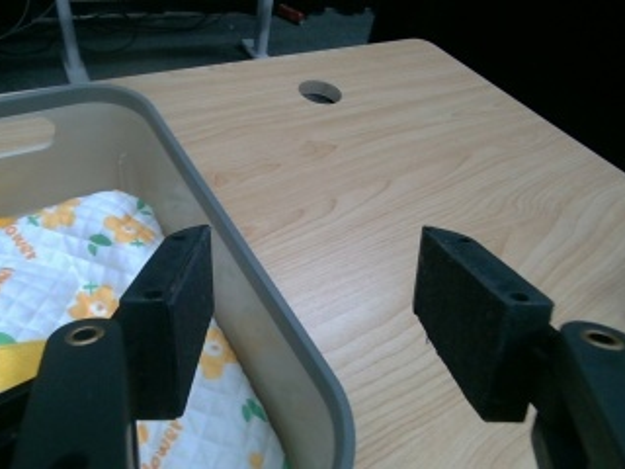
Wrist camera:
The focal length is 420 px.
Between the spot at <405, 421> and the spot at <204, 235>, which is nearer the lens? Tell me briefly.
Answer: the spot at <204, 235>
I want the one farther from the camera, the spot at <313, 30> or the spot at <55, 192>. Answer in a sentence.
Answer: I think the spot at <313, 30>.
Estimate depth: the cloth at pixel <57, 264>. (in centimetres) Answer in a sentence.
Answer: It's about 22.4cm away.
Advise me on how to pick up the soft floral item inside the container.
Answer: Pinch a fold gently and lift slowly.
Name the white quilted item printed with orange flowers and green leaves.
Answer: It is a piece of quilted cloth with a floral pattern.
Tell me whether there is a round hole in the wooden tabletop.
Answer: Yes, there is a round hole in the tabletop.
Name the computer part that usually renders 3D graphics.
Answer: The graphics card (GPU)
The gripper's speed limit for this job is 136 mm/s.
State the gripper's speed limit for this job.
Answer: 136 mm/s
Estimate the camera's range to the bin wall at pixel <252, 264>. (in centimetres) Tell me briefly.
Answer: Roughly 19.0cm.
